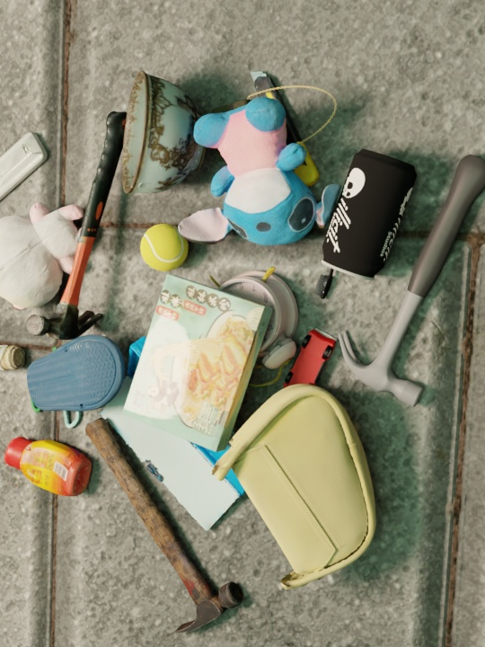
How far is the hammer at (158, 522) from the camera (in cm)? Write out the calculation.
Opposite edges: (100, 418), (196, 629)
True size across the line of sight: about 33.4 cm
Apparent size = sqrt((196 - 100)^2 + (629 - 418)^2) = 232 px
Focal length: about 820 px
Depth = focal length * true size / apparent size = 820 * 33.4 / 232 = 118.1 cm
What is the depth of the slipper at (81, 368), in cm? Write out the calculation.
Opposite edges: (26, 374), (125, 374)
True size across the line of sight: about 14.3 cm
Apparent size = 125 - 26 = 99 px
Depth = focal length * true size / apparent size = 820 * 14.3 / 99 = 118.4 cm
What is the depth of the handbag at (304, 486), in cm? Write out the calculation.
Opposite edges: (258, 407), (353, 562)
True size across the line of sight: about 22.9 cm
Apparent size = sqrt((353 - 258)^2 + (562 - 407)^2) = 182 px
Depth = focal length * true size / apparent size = 820 * 22.9 / 182 = 103.2 cm
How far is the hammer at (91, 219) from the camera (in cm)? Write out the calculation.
Opposite edges: (124, 111), (36, 335)
True size across the line of sight: about 33.7 cm
Apparent size = sqrt((124 - 36)^2 + (335 - 111)^2) = 241 px
Depth = focal length * true size / apparent size = 820 * 33.7 / 241 = 114.7 cm
